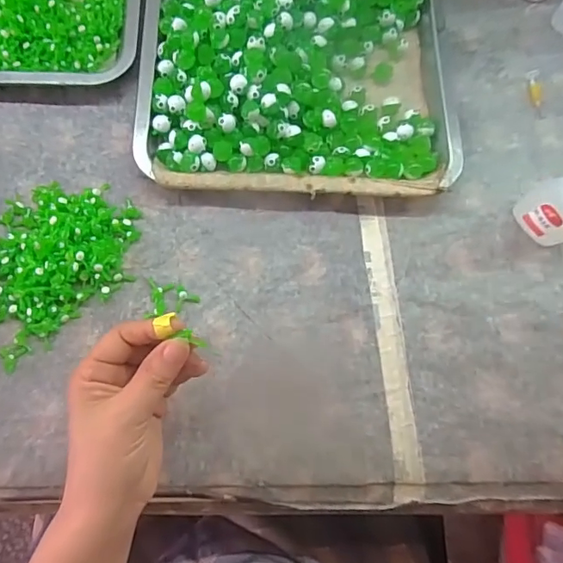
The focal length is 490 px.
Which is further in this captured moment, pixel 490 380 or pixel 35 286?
pixel 490 380

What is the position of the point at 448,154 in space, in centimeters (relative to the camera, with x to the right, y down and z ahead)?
(12.8, -10.3, 41.0)

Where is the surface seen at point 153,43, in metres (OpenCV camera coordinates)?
(-0.110, -0.205, 0.393)

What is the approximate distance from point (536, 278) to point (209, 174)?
265 millimetres

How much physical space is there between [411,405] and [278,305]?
0.12m

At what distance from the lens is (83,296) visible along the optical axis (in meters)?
0.36

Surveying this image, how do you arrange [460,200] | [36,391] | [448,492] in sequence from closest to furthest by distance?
[36,391], [448,492], [460,200]

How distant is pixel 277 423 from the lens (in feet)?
1.19

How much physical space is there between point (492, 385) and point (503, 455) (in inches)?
1.86

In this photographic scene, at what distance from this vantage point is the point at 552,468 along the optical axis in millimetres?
388

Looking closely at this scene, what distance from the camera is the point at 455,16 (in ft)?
1.52

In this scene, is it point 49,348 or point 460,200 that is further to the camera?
point 460,200

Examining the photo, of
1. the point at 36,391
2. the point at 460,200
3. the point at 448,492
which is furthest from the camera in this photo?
the point at 460,200

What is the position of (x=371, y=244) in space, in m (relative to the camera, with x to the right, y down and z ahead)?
(0.068, -0.032, 0.406)

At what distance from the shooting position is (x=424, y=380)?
387 millimetres

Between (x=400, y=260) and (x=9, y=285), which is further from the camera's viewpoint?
(x=400, y=260)

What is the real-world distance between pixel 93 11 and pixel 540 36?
0.40m

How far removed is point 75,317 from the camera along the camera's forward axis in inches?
13.98

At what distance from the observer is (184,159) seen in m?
0.37

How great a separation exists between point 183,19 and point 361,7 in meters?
0.15

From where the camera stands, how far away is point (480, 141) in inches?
17.29

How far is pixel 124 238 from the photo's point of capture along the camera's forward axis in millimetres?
370

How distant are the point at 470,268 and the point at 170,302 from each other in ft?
0.77
